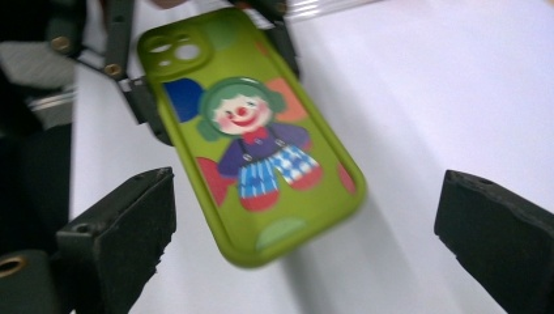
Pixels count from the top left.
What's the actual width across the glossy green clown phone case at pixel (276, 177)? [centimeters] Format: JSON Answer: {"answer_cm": 6.9}
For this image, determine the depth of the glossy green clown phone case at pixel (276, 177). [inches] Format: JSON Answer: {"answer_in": 5.1}
